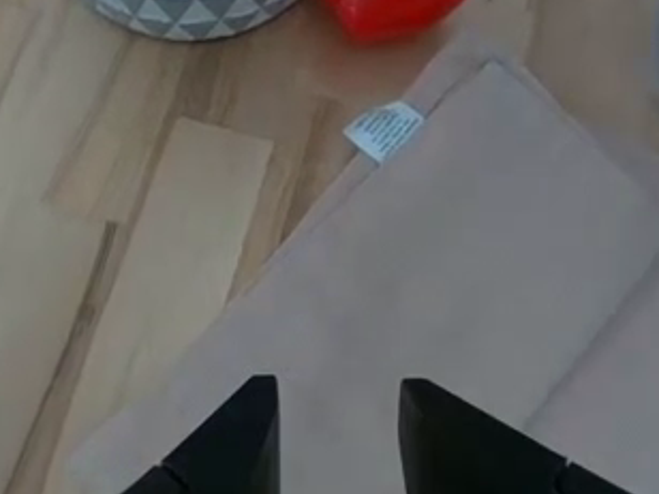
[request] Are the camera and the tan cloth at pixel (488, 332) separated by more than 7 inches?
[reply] Yes
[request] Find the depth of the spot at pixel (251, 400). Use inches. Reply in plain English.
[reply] From the viewpoint of this photo, the spot at pixel (251, 400) is 3.7 inches away.
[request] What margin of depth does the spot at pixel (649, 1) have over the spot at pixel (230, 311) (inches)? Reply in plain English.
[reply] Relative to the spot at pixel (230, 311), the spot at pixel (649, 1) is further back by 2.7 inches.
